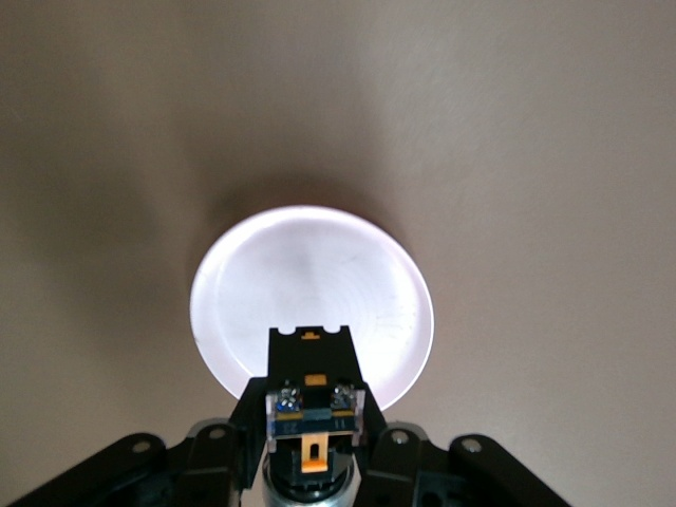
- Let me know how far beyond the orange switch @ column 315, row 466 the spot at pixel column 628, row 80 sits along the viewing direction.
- About 129 mm.
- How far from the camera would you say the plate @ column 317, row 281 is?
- About 316 mm.
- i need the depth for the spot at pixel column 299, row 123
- About 282 mm.
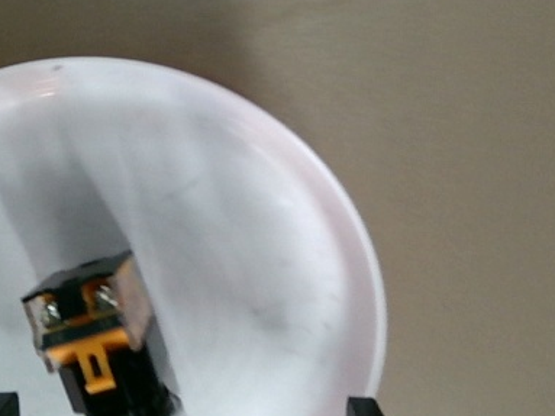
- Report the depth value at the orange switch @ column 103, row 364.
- About 164 mm.
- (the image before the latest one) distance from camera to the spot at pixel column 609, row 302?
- About 305 mm.
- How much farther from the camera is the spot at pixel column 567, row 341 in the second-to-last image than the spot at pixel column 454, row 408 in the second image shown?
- 86 mm.
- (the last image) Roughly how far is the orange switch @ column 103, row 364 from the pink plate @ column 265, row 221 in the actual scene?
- About 71 mm.
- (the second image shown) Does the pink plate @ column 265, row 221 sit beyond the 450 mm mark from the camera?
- No.
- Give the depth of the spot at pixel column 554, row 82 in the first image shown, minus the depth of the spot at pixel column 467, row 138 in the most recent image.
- 61 mm.
